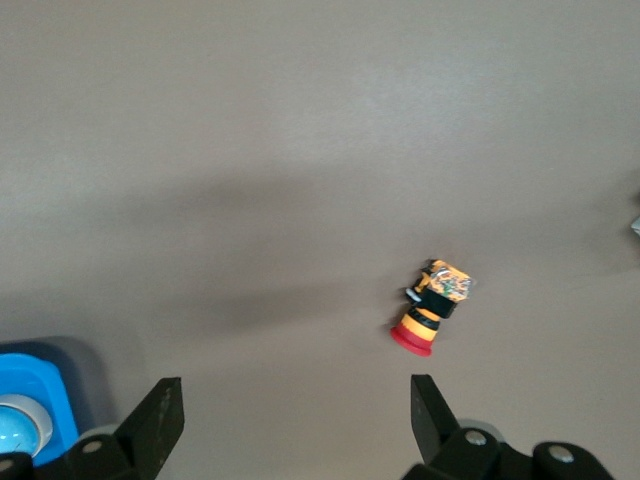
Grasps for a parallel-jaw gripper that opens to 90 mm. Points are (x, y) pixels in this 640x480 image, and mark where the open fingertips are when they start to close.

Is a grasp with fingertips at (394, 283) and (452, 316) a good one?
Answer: Yes

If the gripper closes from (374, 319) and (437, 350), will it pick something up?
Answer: Yes

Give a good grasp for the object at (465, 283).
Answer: [[411, 266], [444, 323]]

